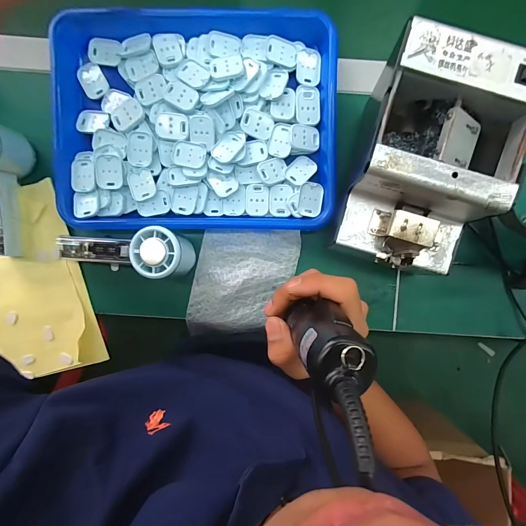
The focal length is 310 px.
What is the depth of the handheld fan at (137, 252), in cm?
36.2
